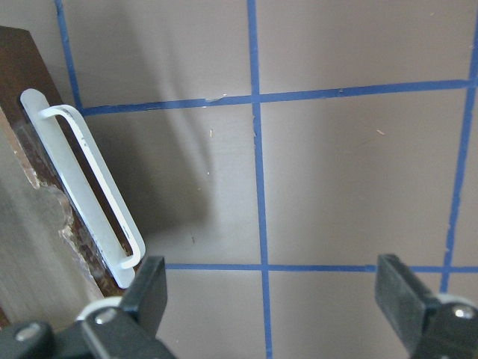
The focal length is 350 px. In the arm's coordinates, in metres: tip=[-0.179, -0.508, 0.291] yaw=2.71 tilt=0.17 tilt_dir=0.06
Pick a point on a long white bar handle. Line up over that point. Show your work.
Long white bar handle: at (42, 115)
Going straight down, the gripper lands at: (295, 143)
Error right in the image ≈ -0.212 m
Error up in the image ≈ 0.051 m
Image right, in the arm's axes = (cos(yaw), sin(yaw)) = (cos(2.71), sin(2.71)) = (-0.908, 0.418)
Image up, in the arm's axes = (-sin(yaw), cos(yaw)) = (-0.418, -0.908)
Move = error right × image right + error up × image up = -0.212 × (-0.908, 0.418) + 0.051 × (-0.418, -0.908) = (0.171, -0.135) m
New position = tip + move = (-0.179, -0.508) + (0.171, -0.135) = (-0.008, -0.643) m
Length of the move = √(0.171² + (-0.135)²) = 0.218 m
Lined up already (within 0.02 m)? 0.218 ≥ 0.02, so no
